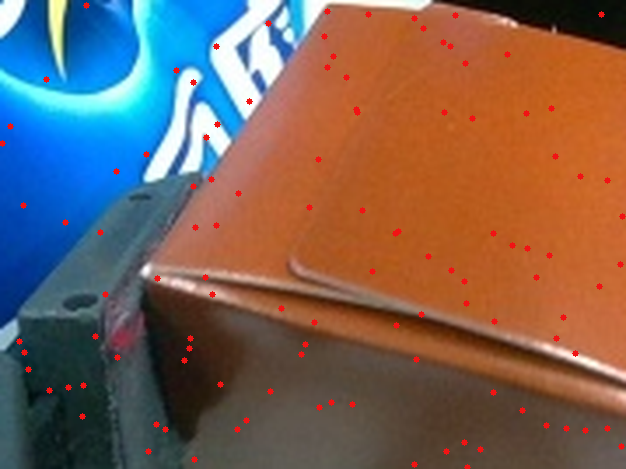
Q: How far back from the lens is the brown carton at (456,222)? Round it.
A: 7 cm.
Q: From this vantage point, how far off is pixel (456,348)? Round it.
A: 6 cm.
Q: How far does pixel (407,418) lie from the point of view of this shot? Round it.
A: 7 cm.
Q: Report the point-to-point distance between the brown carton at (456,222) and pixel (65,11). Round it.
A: 7 cm.
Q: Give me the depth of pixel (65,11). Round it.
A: 11 cm.
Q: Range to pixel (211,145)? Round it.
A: 15 cm.
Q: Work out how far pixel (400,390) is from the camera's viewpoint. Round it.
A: 7 cm.
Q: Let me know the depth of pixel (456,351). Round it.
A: 6 cm.
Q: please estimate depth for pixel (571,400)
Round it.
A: 6 cm.
